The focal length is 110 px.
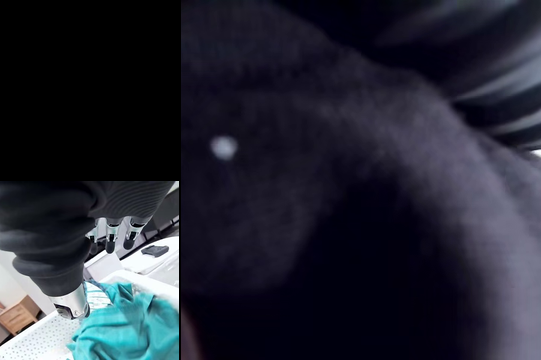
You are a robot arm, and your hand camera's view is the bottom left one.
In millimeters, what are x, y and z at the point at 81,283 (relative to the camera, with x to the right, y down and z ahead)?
(-9, 17, 141)

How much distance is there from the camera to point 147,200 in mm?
104

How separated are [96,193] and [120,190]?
0.02 meters

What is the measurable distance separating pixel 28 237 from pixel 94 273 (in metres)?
0.45

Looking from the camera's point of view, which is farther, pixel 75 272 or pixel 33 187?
pixel 75 272

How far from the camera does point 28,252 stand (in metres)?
0.09

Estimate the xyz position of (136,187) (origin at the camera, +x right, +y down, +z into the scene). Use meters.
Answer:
(0.038, -0.067, 0.091)

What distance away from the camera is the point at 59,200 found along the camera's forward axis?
7.9 centimetres

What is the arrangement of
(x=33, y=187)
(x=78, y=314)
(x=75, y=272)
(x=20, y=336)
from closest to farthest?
(x=33, y=187), (x=75, y=272), (x=78, y=314), (x=20, y=336)

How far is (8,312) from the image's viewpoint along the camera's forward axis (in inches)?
62.97

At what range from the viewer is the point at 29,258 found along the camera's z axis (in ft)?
0.32

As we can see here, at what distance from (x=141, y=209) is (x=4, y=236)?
0.413 ft

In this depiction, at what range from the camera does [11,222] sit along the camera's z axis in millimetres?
82

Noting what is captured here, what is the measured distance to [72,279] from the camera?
12.2 centimetres

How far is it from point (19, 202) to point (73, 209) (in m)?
0.04

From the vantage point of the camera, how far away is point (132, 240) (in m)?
0.19

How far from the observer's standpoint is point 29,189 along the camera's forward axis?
0.249 feet

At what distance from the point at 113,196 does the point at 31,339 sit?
0.39 m

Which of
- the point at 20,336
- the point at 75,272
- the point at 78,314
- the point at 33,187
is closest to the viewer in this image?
the point at 33,187

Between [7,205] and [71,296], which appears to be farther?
[71,296]

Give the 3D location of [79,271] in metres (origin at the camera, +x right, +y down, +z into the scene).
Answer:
(-0.010, 0.001, 0.124)

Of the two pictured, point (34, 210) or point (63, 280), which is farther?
point (63, 280)

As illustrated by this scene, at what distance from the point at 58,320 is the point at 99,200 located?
1.134 ft
